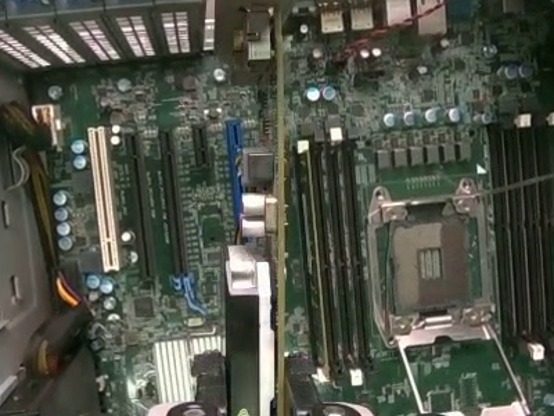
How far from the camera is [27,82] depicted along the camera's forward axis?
31.5cm

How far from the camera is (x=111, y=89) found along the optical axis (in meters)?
0.325

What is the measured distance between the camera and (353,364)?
1.154ft

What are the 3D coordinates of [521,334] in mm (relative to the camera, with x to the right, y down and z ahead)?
(156, 81, 365)

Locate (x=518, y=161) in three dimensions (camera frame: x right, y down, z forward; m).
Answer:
(0.152, -0.029, 0.360)

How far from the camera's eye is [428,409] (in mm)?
366

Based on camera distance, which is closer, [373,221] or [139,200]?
[139,200]

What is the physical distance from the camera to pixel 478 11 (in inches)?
13.80

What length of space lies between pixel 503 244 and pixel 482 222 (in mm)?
19

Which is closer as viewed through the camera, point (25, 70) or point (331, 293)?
point (25, 70)

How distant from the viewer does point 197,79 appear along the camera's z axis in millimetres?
332

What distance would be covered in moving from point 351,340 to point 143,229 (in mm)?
148

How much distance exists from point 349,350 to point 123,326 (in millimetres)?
143

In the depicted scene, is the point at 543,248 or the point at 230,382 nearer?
the point at 230,382

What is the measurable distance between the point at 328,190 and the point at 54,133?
0.549 ft

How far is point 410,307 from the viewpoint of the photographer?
0.357 m

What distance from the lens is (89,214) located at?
0.326 m
